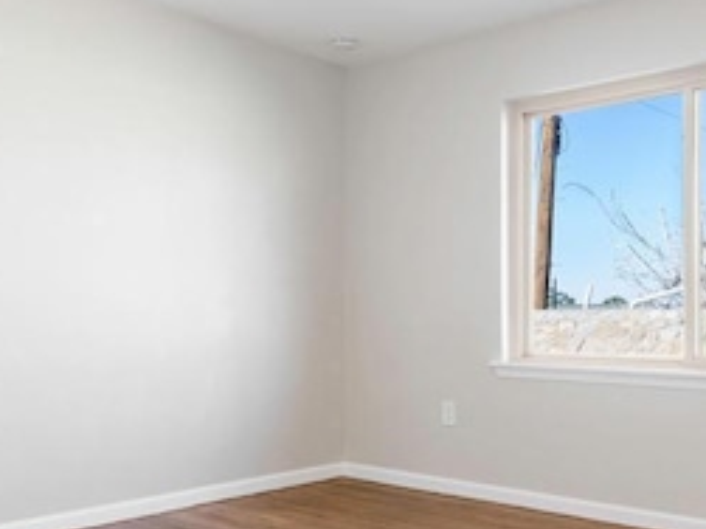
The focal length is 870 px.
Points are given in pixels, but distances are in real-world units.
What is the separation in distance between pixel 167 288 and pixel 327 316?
1.15m

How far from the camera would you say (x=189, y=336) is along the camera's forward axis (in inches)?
177

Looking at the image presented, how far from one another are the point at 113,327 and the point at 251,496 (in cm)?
122

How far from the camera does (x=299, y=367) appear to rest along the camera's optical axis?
5.04 meters

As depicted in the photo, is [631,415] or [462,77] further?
[462,77]

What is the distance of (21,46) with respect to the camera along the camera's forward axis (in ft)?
12.8

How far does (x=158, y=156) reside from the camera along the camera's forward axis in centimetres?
441

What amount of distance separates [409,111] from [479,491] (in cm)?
217

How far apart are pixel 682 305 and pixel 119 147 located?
2.78 m

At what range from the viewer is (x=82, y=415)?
4.04 m

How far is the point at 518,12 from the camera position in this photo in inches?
172

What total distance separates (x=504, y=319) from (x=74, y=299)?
2155 mm

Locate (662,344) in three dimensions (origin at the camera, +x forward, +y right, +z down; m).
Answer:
(4.09, 1.49, 0.39)

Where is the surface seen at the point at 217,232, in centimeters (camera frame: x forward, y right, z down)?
(466, -71, -16)

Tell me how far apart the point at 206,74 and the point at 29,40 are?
98cm

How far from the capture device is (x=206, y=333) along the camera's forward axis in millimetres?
4571

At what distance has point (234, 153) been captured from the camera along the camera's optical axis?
15.7 ft

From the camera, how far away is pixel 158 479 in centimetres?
431

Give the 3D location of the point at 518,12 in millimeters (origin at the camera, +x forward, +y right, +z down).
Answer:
(4374, 836, -1248)
